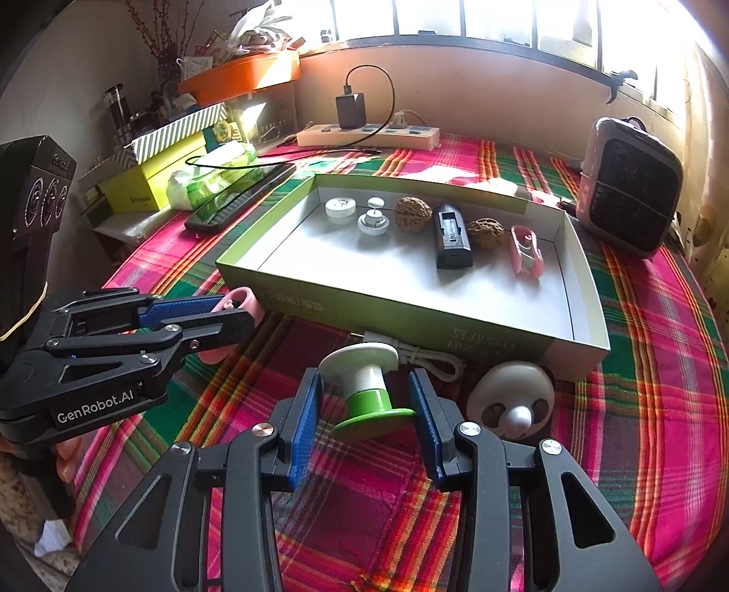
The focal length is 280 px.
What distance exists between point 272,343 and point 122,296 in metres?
0.104

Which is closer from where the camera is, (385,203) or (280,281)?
(280,281)

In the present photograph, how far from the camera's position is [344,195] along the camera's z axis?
0.855 ft

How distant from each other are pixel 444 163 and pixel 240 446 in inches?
15.49

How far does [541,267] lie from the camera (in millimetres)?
173

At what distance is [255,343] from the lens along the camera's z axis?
0.170 m

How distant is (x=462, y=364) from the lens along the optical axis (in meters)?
0.138

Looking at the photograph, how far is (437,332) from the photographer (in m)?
0.135

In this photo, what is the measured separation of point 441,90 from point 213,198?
1.524 ft

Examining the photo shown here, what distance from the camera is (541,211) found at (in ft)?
0.641

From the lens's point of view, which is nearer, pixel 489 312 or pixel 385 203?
pixel 489 312

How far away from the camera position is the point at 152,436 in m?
0.127

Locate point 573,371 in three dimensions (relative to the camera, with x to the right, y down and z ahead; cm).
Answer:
(11.5, 3.6, 11.8)

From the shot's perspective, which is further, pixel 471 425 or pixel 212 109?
pixel 212 109

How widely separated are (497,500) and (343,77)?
2.271ft

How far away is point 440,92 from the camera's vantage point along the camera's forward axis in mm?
422

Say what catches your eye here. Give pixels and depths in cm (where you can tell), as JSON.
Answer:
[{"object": "white-and-green plastic spool", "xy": [367, 391], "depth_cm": 10.0}, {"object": "white panda-faced dome", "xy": [510, 401], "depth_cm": 10.7}, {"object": "coiled white cable", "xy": [428, 360]}]

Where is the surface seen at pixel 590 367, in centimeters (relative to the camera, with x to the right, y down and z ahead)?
(12.2, 3.3, 11.1)
